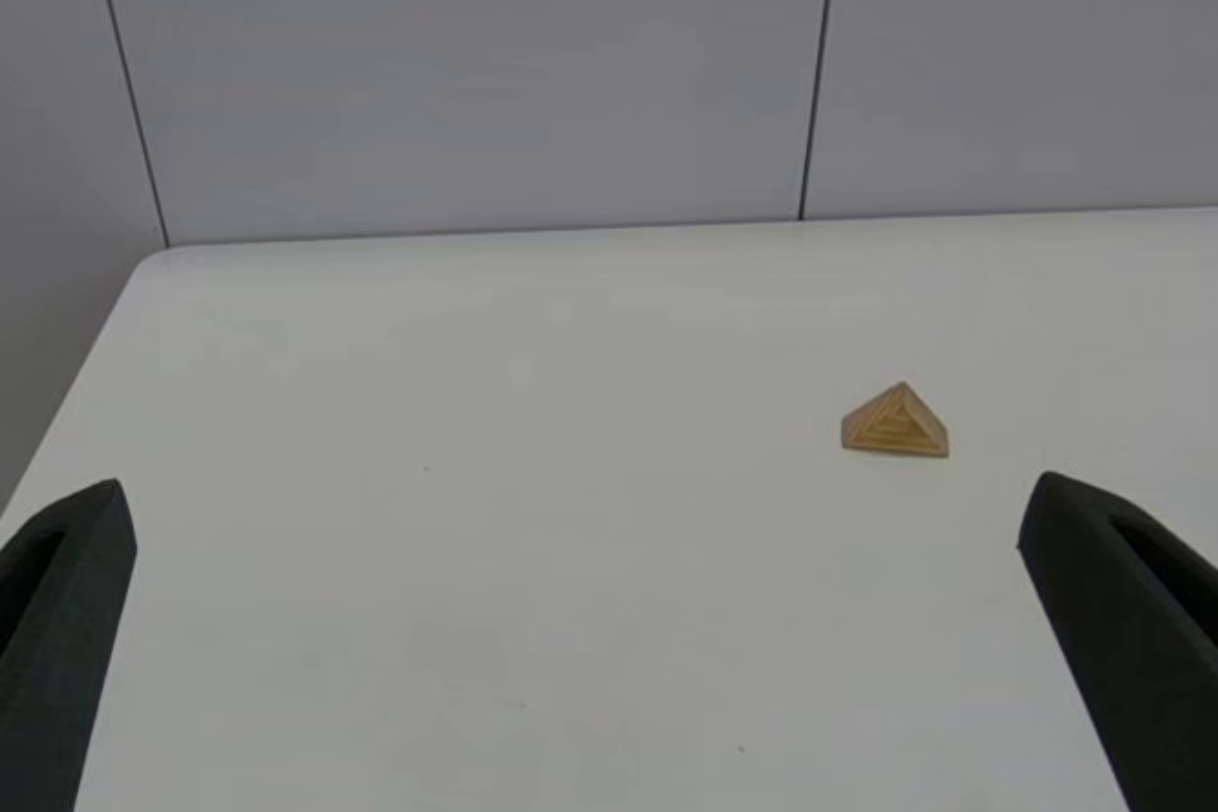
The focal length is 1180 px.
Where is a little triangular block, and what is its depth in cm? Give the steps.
Location: (895, 427)
Opposite edges: (850, 414), (941, 421)
Span in pixels = √((941 − 850)² + (421 − 414)²) = 91 px
Actual span ≈ 4.1 cm
Depth = focal length × actual span / span in pixels = 1180 × 4.1 / 91 = 53.2 cm
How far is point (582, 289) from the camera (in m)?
0.667
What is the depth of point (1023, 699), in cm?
42.7
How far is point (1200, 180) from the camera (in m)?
0.710
